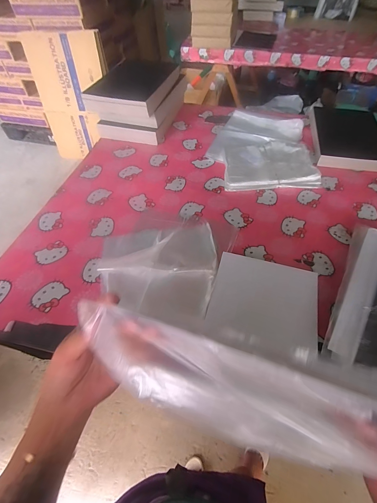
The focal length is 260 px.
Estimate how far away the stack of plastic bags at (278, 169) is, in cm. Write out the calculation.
Endpoints: (224, 176), (320, 173)
True span ≈ 35.6 cm
Apparent span = sqrt((320 - 224)^2 + (176 - 173)^2) = 96 px
Depth = focal length * true span / apparent span = 260 * 35.6 / 96 = 96.4 cm
